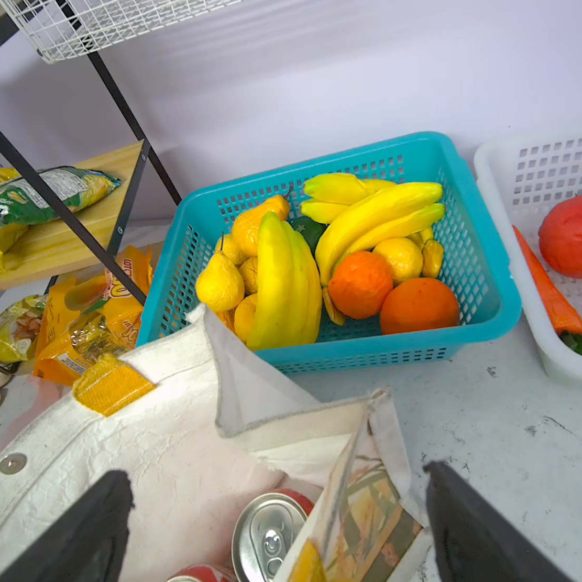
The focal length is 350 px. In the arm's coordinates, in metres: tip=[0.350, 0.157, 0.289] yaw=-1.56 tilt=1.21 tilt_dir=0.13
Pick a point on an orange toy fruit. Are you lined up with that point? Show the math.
Orange toy fruit: at (360, 285)
Spot straight below the gripper: (369, 572)
Error right in the image ≈ 0.039 m (as if seen from straight overhead; perspective puts the point's pixel left of the landing spot)
Error up in the image ≈ 0.215 m
Image right, in the arm's axes = (cos(yaw), sin(yaw)) = (cos(-1.56), sin(-1.56)) = (0.011, -1.000)
Image up, in the arm's axes = (-sin(yaw), cos(yaw)) = (1.000, 0.011)
Move = error right × image right + error up × image up = 0.039 × (0.011, -1.000) + 0.215 × (1.000, 0.011) = (0.215, -0.037) m
New position = tip + move = (0.350, 0.157) + (0.215, -0.037) = (0.565, 0.120) m
Length of the move = √(0.215² + (-0.037)²) = 0.218 m
Lined up (within 0.02 m)? 0.218 ≥ 0.02, so no
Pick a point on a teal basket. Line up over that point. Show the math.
Teal basket: at (420, 156)
Spot straight below the gripper: (369, 572)
Error right in the image ≈ 0.139 m
Error up in the image ≈ 0.362 m
Image right, in the arm's axes = (cos(yaw), sin(yaw)) = (cos(-1.56), sin(-1.56)) = (0.011, -1.000)
Image up, in the arm's axes = (-sin(yaw), cos(yaw)) = (1.000, 0.011)
Move = error right × image right + error up × image up = 0.139 × (0.011, -1.000) + 0.362 × (1.000, 0.011) = (0.364, -0.135) m
New position = tip + move = (0.350, 0.157) + (0.364, -0.135) = (0.714, 0.022) m
Length of the move = √(0.364² + (-0.135)²) = 0.388 m
Lined up before the move (within 0.02 m)? 0.388 ≥ 0.02, so no
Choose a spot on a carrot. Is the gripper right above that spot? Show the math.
Carrot: at (563, 315)
Spot straight below the gripper: (369, 572)
Error right in the image ≈ 0.207 m
Error up in the image ≈ 0.162 m
Image right, in the arm's axes = (cos(yaw), sin(yaw)) = (cos(-1.56), sin(-1.56)) = (0.011, -1.000)
Image up, in the arm's axes = (-sin(yaw), cos(yaw)) = (1.000, 0.011)
Move = error right × image right + error up × image up = 0.207 × (0.011, -1.000) + 0.162 × (1.000, 0.011) = (0.164, -0.205) m
New position = tip + move = (0.350, 0.157) + (0.164, -0.205) = (0.514, -0.048) m
Length of the move = √(0.164² + (-0.205)²) = 0.263 m
Lined up (within 0.02 m)? 0.263 ≥ 0.02, so no
